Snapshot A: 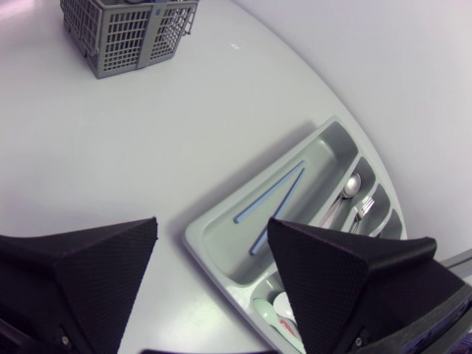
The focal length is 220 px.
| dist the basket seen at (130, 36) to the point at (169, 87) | 4 inches |
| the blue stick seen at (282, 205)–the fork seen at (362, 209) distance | 8 inches |
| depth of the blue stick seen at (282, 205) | 12 inches |
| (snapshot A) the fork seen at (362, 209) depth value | 15 inches |
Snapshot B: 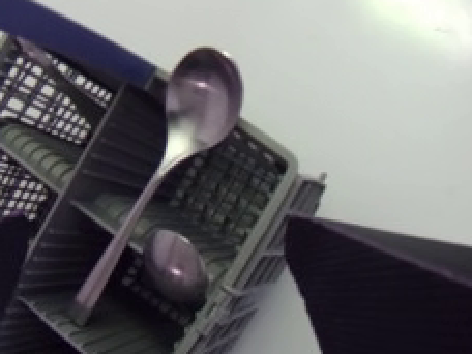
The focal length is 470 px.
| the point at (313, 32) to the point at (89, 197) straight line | 7 inches |
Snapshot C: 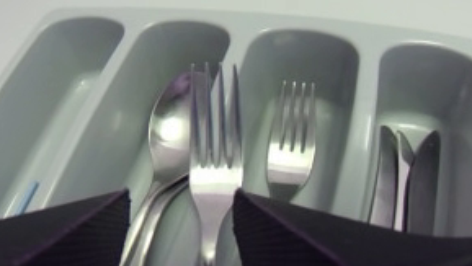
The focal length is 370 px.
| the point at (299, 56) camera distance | 7 inches |
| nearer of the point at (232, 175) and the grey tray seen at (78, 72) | The point at (232, 175) |
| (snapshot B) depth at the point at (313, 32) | 11 inches |
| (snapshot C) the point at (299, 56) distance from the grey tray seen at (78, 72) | 7 inches |
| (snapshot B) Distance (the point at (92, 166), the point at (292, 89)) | 6 inches |
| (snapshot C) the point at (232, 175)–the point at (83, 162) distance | 3 inches |
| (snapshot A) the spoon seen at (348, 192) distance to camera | 15 inches |
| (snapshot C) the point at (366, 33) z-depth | 7 inches |
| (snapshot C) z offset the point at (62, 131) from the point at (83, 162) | 3 inches |
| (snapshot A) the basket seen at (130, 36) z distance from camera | 9 inches |
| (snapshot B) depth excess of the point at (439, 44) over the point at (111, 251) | 3 inches |
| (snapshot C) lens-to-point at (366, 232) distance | 3 inches |
